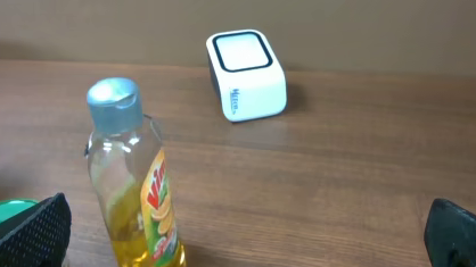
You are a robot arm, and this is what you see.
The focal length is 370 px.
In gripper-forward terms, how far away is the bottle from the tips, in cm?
11.4
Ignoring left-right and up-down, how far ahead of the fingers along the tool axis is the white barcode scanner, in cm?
37.1
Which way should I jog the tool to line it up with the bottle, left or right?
left
